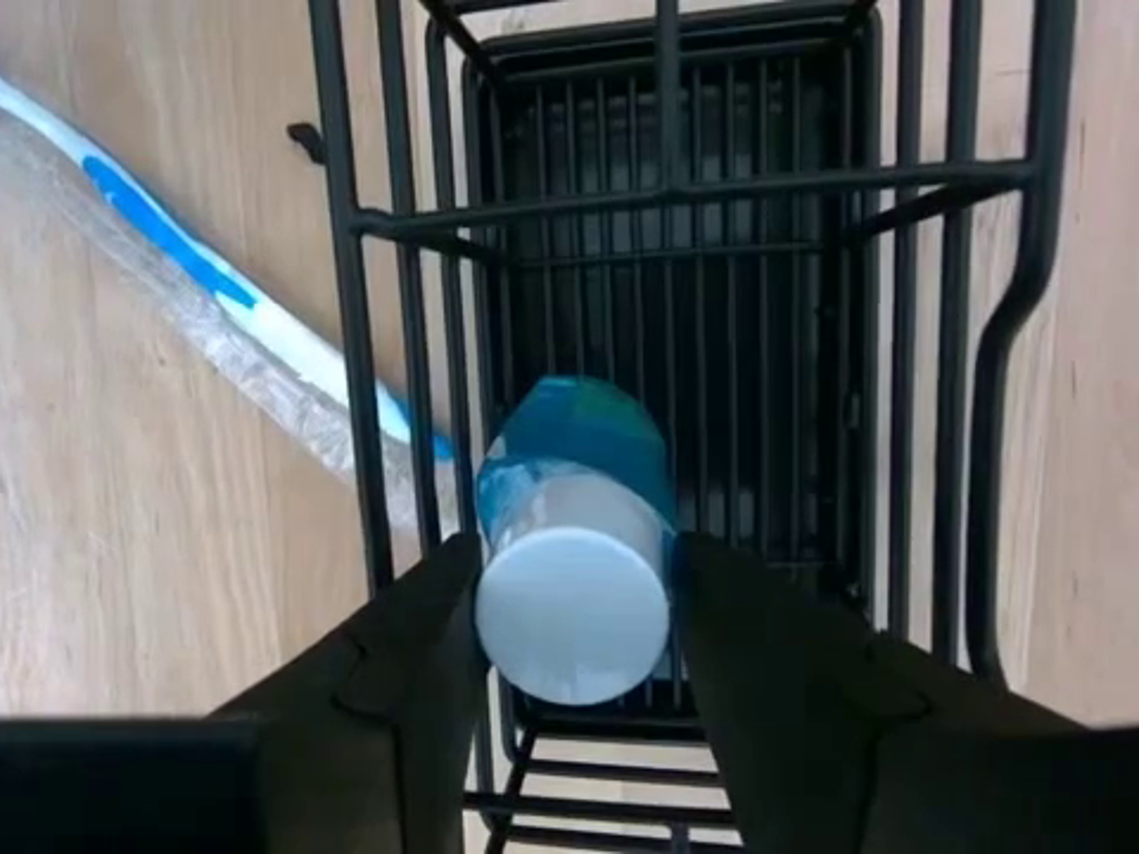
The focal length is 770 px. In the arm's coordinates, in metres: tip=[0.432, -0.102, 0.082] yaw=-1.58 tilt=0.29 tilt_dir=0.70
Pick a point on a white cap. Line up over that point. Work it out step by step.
White cap: pixel (573, 601)
Spot straight below the gripper: (579, 560)
Error right in the image ≈ 0.001 m
Error up in the image ≈ 0.001 m
Image right, in the arm's axes = (cos(yaw), sin(yaw)) = (cos(-1.58), sin(-1.58)) = (-0.009, -1.000)
Image up, in the arm's axes = (-sin(yaw), cos(yaw)) = (1.000, -0.009)
Move = error right × image right + error up × image up = 0.001 × (-0.009, -1.000) + 0.001 × (1.000, -0.009) = (0.001, -0.001) m
Goal = tip + move = (0.432, -0.102) + (0.001, -0.001) = (0.433, -0.103) m
Distance to move = √(0.001² + (-0.001)²) = 0.001 m
Already lined up (within 0.02 m)? 0.001 < 0.02, so yes
